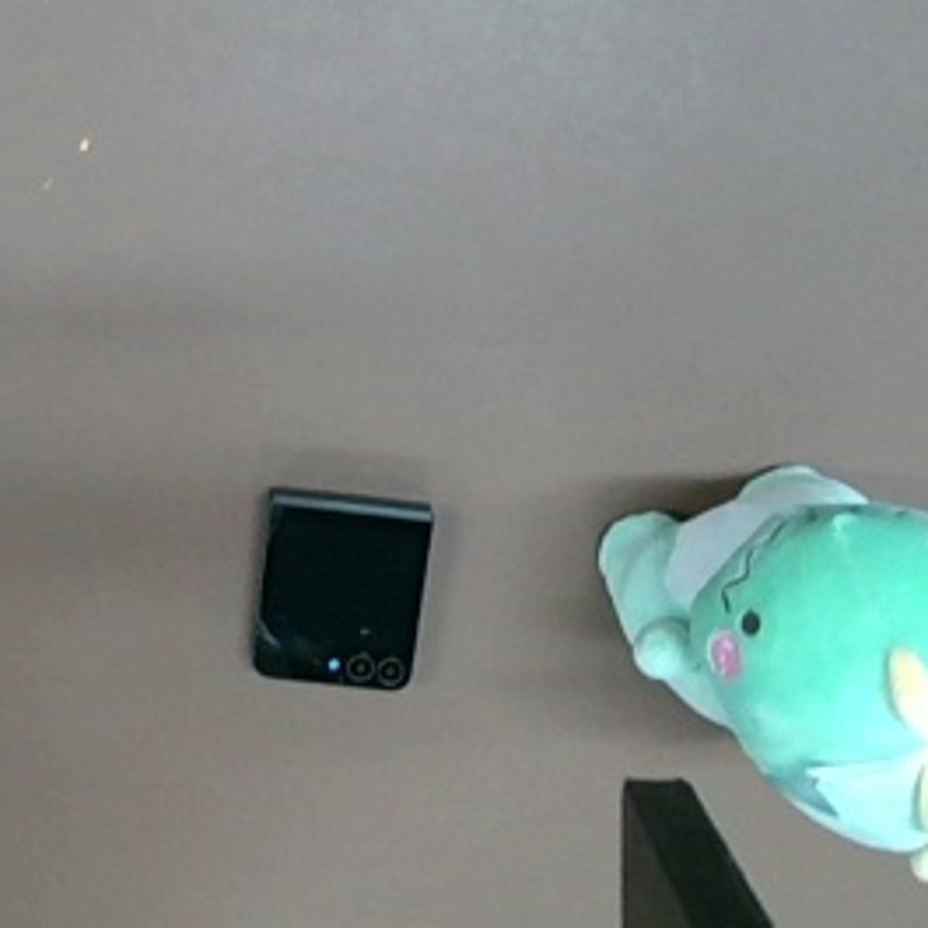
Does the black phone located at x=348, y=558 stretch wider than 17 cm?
no
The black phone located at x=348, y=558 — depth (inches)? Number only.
23.2
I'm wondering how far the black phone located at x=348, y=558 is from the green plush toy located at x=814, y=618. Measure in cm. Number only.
21.5
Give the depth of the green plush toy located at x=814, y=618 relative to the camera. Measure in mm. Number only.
430
